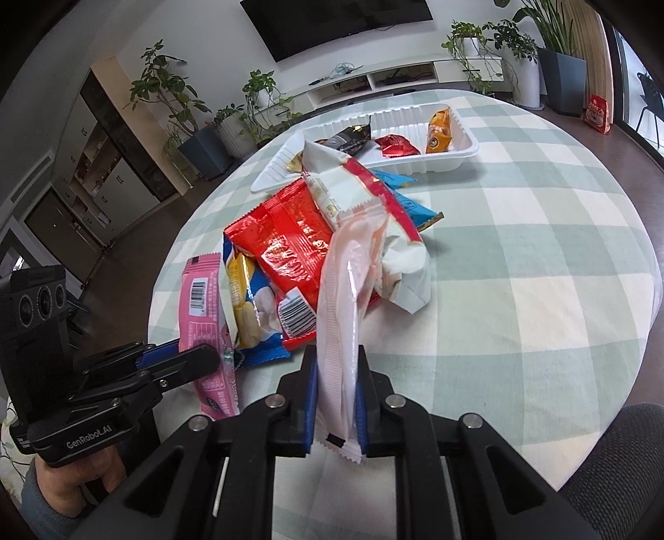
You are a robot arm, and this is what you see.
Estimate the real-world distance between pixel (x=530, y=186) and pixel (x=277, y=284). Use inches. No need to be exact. My estimate is 9 inches.
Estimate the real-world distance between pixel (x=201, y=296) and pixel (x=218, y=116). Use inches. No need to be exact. My estimate is 95 inches.
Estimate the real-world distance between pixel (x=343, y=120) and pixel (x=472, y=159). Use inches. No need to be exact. My estimate is 9 inches.
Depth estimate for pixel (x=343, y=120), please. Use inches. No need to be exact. Approximately 14 inches.
